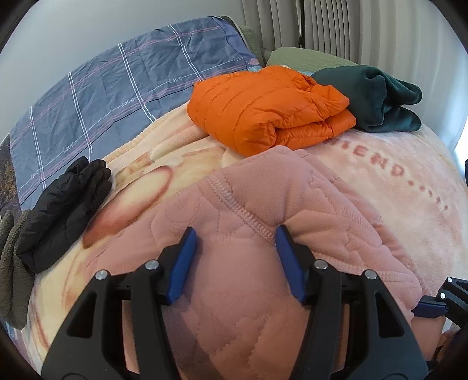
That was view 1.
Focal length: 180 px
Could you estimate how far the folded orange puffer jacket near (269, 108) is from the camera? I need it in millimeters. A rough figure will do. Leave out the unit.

207

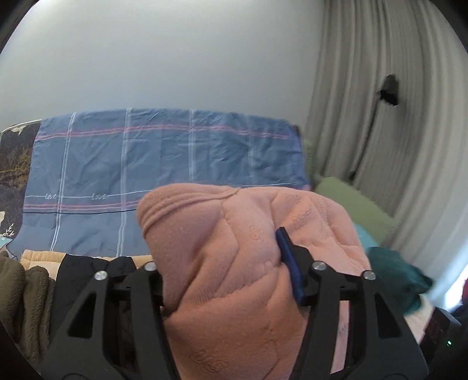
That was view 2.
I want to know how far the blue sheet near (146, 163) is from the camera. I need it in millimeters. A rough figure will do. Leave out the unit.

695

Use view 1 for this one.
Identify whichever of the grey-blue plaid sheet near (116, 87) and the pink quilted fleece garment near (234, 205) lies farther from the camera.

grey-blue plaid sheet

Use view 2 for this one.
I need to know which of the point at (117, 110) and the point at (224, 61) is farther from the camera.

point at (224, 61)

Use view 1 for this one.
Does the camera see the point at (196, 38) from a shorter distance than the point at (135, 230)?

No.

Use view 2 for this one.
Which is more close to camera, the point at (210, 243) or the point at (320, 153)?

point at (210, 243)

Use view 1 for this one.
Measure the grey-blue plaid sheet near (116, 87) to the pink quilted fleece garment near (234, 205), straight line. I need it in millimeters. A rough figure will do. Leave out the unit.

880

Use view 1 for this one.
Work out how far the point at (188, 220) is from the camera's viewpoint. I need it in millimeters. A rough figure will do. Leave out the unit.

124

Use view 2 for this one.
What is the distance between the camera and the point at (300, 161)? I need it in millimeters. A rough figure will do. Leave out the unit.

1019

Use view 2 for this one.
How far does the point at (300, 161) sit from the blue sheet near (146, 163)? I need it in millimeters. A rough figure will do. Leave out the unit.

834

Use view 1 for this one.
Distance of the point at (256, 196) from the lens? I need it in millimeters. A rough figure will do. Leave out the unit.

124

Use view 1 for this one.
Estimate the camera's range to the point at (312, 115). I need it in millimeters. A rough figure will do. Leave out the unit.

221

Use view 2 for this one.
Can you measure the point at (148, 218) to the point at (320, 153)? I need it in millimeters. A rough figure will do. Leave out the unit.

1397

